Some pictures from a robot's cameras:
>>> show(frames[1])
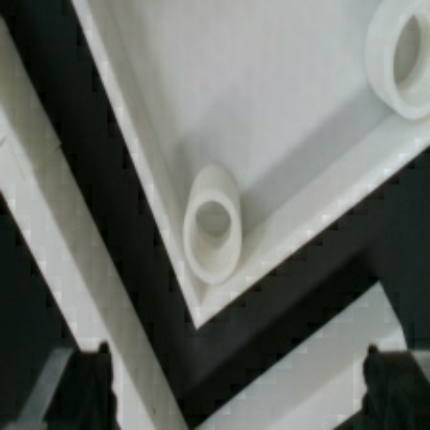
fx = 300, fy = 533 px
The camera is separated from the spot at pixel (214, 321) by 21.2 cm.
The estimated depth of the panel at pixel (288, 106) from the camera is 17.9 cm.
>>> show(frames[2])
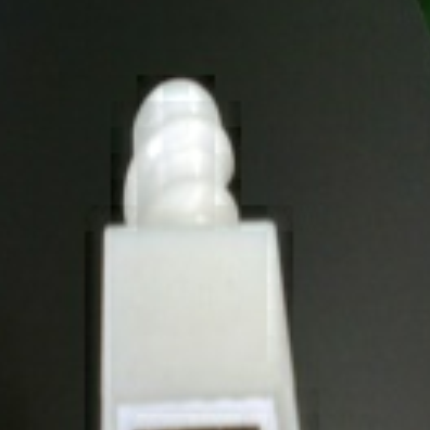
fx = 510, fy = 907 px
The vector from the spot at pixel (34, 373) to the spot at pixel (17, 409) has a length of 1.0 cm.
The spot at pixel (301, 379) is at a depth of 20.5 cm.
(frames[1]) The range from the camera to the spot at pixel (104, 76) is 15.3 cm.
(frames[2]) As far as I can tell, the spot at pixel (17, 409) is 18.1 cm from the camera.
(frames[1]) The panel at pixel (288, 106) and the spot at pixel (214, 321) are 9.6 cm apart.
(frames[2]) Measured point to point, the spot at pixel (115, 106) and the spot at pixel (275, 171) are 7.6 cm apart.
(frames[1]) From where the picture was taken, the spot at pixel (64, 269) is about 18.0 cm away.
